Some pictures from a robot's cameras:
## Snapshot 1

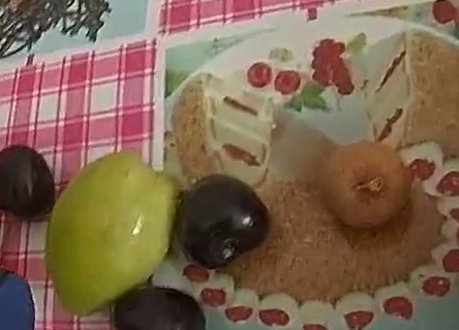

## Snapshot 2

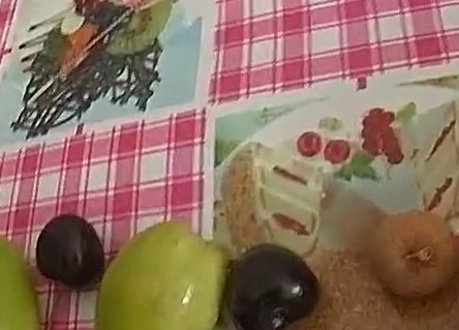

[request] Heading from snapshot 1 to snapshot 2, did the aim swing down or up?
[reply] Up
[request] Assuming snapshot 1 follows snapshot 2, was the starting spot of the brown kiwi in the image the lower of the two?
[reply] Yes
